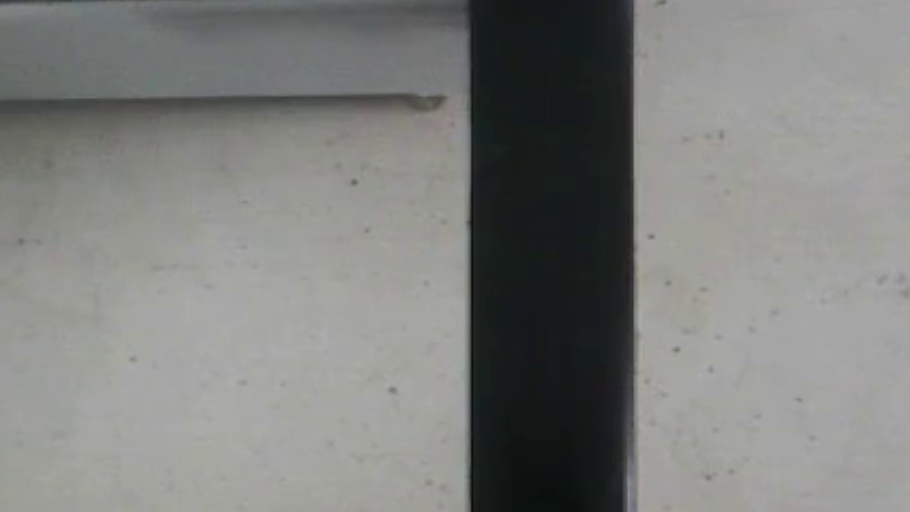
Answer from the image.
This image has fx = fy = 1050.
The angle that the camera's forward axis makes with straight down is 15°.
